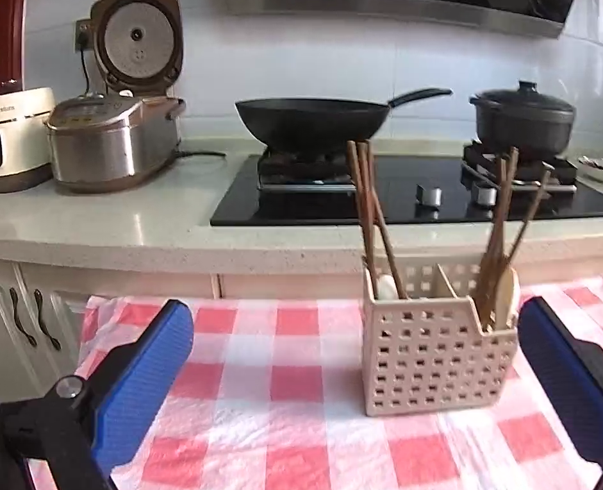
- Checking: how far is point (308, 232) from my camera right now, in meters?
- 0.561m
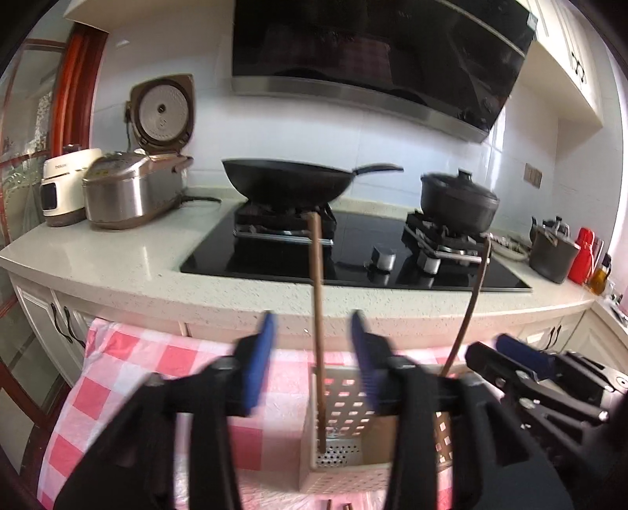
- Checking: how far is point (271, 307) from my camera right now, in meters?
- 0.306m
